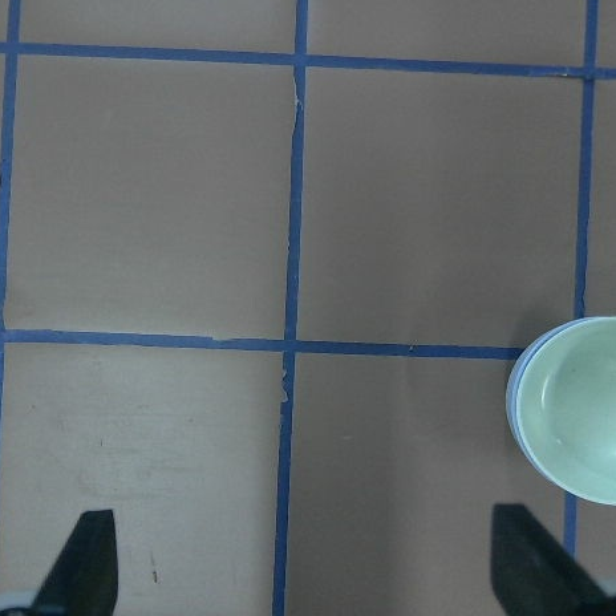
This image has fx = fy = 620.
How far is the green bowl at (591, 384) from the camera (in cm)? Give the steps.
True size ≈ 13.3 cm
Opposite edges: (590, 319), (590, 499)
Size in the image = 499 - 319 = 180 px
Depth = focal length × true size / size in the image = 620 × 13.3 / 180 = 45.8 cm
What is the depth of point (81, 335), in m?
0.513
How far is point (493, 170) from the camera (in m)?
0.516
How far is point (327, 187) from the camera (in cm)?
51.5
